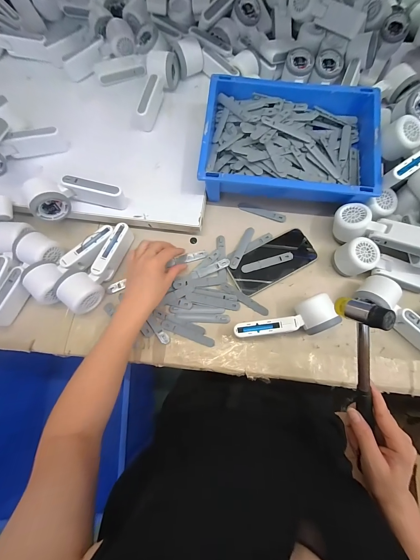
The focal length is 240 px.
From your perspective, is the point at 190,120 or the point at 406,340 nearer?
the point at 406,340

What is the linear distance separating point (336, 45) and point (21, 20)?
2.313 feet

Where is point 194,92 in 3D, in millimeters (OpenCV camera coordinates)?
(-31, -414, 528)

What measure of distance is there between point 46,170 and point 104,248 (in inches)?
8.35

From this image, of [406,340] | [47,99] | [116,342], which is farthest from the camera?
[47,99]

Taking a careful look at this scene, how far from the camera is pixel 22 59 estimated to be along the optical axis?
22.25 inches

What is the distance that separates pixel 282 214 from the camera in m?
0.46

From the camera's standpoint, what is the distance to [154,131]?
0.49 meters

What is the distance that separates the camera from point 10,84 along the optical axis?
55.2cm

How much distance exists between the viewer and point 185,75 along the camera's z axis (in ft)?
1.71

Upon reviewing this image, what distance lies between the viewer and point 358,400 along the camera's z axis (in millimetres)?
297

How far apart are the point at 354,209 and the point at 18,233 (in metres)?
0.58

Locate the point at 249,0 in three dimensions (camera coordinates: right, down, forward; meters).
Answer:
(0.084, -0.580, 0.490)

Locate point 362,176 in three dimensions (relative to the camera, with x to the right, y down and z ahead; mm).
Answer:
(277, -187, 417)

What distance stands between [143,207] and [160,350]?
260mm

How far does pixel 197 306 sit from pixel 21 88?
62.4 centimetres

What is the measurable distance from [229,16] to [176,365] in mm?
724

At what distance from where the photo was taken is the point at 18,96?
540 mm

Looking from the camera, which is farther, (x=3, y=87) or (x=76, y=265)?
(x=3, y=87)

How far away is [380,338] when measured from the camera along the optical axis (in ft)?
1.29

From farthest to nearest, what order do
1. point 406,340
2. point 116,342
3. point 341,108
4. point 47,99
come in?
point 47,99 > point 341,108 > point 406,340 > point 116,342

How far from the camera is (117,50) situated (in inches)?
20.87

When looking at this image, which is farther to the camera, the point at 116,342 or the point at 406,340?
the point at 406,340
